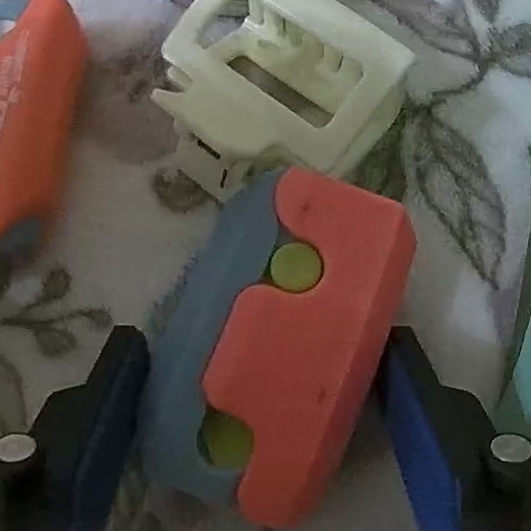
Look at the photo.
<question>What's the z-distance of the cream plastic clip from the camera? Measure in metres.</question>
<answer>0.132</answer>
<question>will need to grip the cream plastic clip, how wide is it
Measure in metres.</question>
<answer>0.052</answer>
